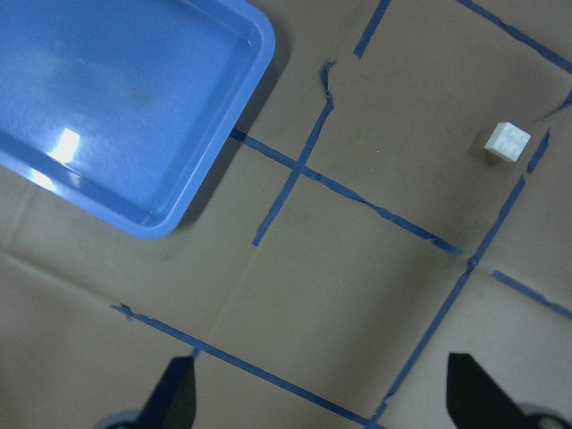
(1) I'm the arm. In my wrist camera, how far is the tray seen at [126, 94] above or below where I'm pointing?
Solution: Looks like 16.0 cm up.
(2) Tell me whether the tray is left or right of the end effector.
Solution: Left.
(3) how far forward must the claw go to be level with the tray
Solution: 29.7 cm ahead.
